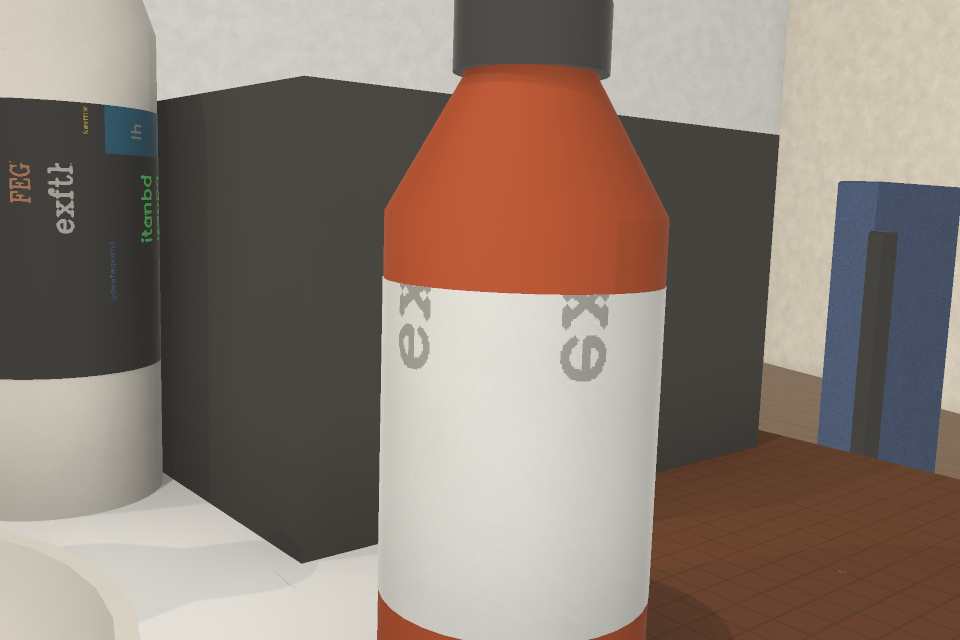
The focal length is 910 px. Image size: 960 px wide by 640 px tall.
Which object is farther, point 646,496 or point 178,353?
point 178,353

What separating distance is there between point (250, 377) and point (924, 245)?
7.595 ft

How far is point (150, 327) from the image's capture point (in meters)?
0.272

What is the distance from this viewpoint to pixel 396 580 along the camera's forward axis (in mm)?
170

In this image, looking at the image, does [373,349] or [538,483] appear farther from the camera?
[373,349]

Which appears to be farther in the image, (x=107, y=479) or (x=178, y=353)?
(x=178, y=353)

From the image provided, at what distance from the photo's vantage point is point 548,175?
153 mm

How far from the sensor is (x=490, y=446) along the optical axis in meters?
0.155

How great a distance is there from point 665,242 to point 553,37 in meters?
0.042

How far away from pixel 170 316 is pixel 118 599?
0.559ft

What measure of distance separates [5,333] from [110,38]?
3.35 inches

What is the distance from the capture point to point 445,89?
3.907m

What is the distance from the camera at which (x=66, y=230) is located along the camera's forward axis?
246mm

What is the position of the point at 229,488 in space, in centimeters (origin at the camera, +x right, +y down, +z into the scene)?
(-7.2, 4.8, 26.0)

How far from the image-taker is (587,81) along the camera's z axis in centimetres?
16.4

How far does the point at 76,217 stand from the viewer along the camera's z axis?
0.247 meters

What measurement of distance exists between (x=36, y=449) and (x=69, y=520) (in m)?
0.022

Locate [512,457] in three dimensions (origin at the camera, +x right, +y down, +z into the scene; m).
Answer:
(0.006, 0.023, 0.155)

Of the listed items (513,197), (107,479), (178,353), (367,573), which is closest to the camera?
(513,197)

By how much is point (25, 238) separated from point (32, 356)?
0.105ft

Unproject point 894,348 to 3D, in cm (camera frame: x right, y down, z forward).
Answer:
(100.6, 6.9, 220.7)

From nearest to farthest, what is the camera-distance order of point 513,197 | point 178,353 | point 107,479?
1. point 513,197
2. point 107,479
3. point 178,353

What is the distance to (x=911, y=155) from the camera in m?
3.859
